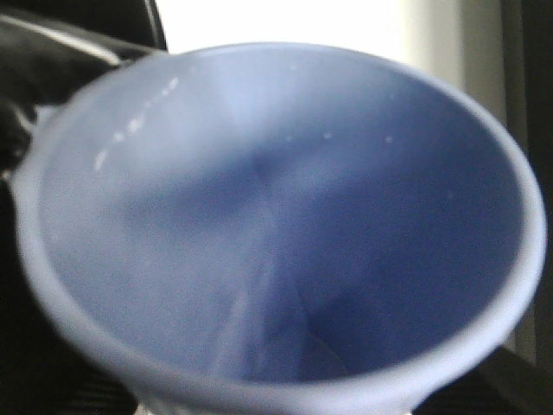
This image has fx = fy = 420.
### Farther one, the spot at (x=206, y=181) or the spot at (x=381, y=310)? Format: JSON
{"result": "spot at (x=206, y=181)"}

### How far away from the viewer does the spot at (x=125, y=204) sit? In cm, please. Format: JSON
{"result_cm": 9.6}

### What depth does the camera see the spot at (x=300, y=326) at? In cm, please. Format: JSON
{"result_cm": 15.1}

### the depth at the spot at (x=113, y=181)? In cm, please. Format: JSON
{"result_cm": 9.3}

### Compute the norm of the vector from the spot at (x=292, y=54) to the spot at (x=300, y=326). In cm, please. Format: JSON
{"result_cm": 9.4}

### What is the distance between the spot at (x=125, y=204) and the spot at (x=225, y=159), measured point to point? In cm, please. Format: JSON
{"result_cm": 3.1}

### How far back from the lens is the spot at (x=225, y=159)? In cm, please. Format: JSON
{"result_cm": 11.7}

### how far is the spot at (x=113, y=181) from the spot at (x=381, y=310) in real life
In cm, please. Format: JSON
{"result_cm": 6.6}

